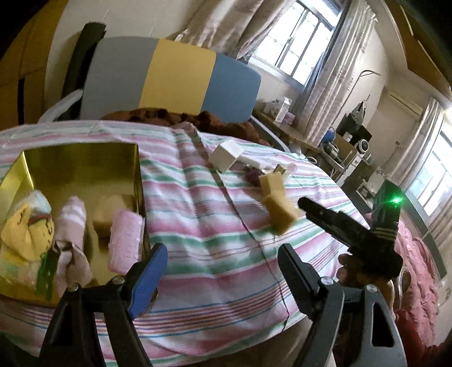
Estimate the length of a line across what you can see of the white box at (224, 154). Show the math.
Real span ≈ 5.4 cm
Edges: (217, 147), (234, 163)
Span in the image = √((234 - 217)² + (163 - 147)²) = 23 px
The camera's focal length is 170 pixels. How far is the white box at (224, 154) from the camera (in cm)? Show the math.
Distance = focal length · real span / span in the image = 170 · 5.4 / 23 = 39.9 cm
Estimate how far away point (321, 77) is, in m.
1.155
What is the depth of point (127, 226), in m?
0.154
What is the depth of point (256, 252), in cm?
27.3
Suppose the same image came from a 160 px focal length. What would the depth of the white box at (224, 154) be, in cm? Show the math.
Distance = focal length · real span / span in the image = 160 · 5.4 / 23 = 37.6 cm
